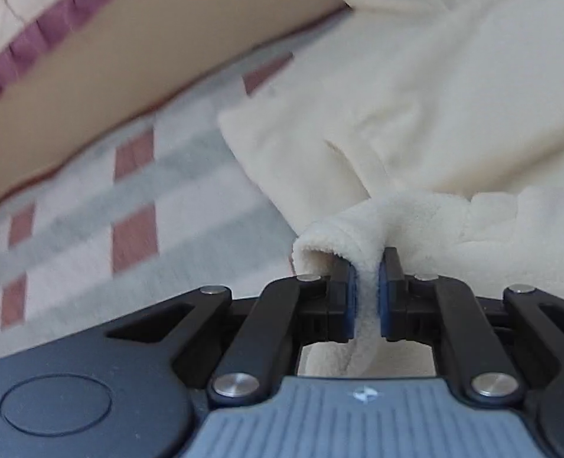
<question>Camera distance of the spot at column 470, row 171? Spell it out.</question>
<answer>thirty-three centimetres</answer>
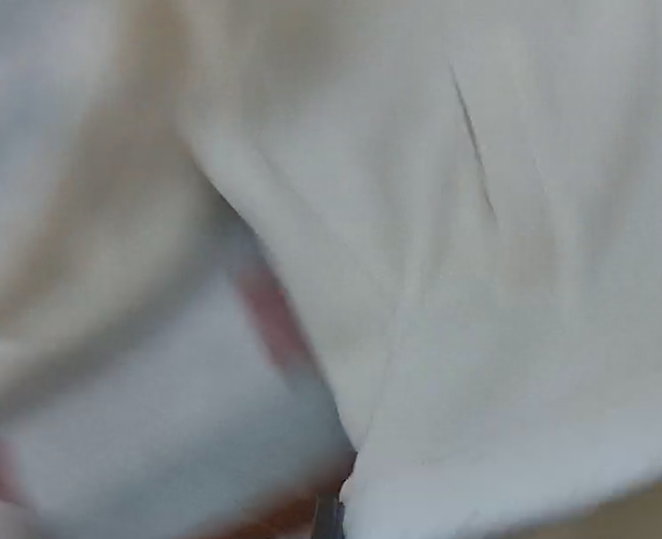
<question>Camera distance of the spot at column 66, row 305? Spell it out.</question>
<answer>thirty-one centimetres</answer>
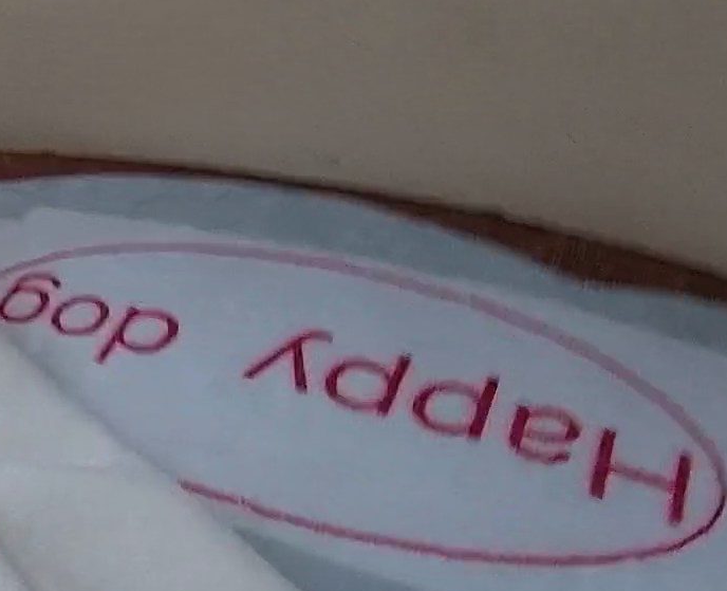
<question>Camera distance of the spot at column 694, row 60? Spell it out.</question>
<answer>twenty-two centimetres</answer>
